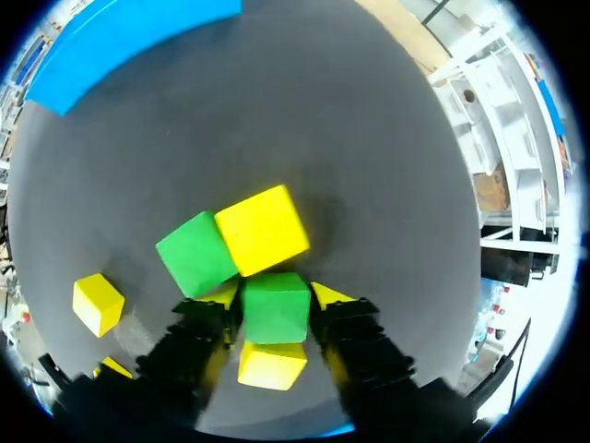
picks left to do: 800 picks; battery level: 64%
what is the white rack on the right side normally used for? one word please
storage
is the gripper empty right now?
no, it's holding something
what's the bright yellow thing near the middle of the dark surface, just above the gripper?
it's a yellow cube.
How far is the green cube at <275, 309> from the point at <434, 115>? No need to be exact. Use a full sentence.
The actual distance between the green cube at <275, 309> and the point at <434, 115> is close to 8 inches.
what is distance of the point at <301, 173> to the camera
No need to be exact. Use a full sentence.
The camera depth at the point at <301, 173> is 4 inches.
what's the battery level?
64%
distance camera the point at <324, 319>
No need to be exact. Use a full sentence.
The distance between the camera and the point at <324, 319> comes out to 3 inches.
